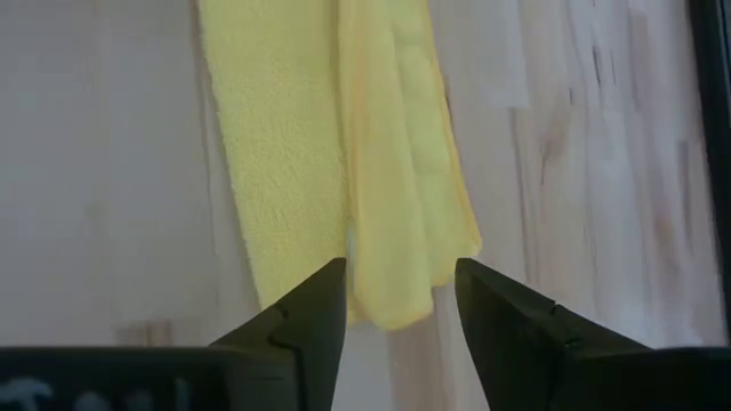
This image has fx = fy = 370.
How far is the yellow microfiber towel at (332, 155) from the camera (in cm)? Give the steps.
Physical span ~ 13.6 cm
Edge pixels: (231, 179), (450, 129)
Apparent span = sqrt((450 - 231)**2 + (179 - 129)**2) = 225 px
Distance = focal length * physical span / apparent span = 370 * 13.6 / 225 = 22.4 cm
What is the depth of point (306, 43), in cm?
20.6
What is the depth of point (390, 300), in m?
0.206
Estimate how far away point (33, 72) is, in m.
0.158
